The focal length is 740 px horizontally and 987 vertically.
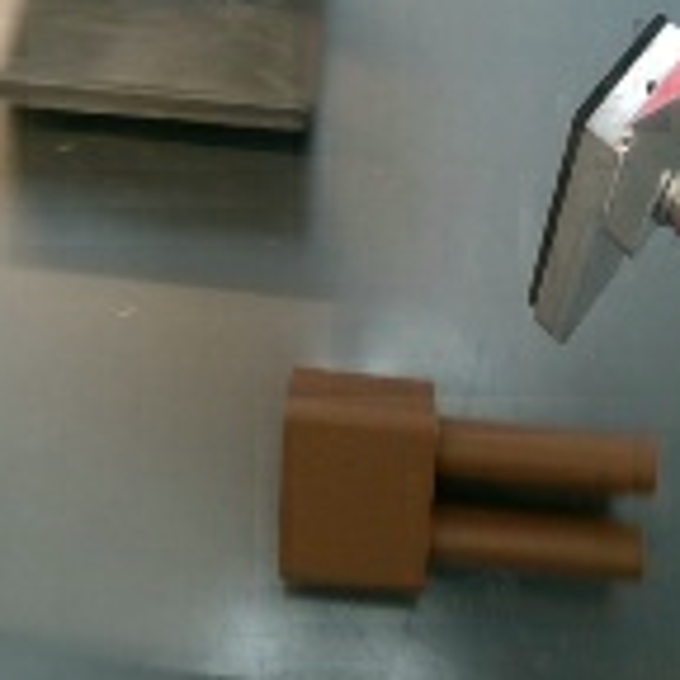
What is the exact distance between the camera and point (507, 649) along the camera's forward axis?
0.21 meters

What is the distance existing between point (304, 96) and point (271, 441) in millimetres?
97

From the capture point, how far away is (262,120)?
229mm

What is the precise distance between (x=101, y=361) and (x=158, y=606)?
0.06 meters

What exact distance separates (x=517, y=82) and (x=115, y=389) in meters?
0.17

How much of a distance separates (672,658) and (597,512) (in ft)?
0.12

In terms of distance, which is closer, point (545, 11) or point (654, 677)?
point (654, 677)

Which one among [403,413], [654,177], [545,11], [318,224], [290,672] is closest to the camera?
[654,177]

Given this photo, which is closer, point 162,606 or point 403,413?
point 403,413

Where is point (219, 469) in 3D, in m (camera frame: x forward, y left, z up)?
(0.231, 0.037, -0.029)

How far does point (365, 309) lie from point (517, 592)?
0.08m

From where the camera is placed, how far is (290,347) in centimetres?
24.4

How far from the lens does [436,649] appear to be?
0.21 metres

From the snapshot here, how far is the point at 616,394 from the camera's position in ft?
0.78

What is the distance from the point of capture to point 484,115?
0.897ft

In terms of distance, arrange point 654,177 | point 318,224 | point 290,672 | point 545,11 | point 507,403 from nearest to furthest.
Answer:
point 654,177 < point 290,672 < point 507,403 < point 318,224 < point 545,11

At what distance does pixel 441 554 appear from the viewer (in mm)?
207

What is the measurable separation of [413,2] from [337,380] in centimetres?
14.5

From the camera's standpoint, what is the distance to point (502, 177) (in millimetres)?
265

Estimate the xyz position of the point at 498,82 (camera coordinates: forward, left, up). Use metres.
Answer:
(0.279, -0.061, 0.075)

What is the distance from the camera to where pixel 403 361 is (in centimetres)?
24.2

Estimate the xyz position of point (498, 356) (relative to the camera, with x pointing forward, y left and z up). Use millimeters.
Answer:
(243, -52, -4)

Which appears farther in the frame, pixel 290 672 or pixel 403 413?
pixel 290 672
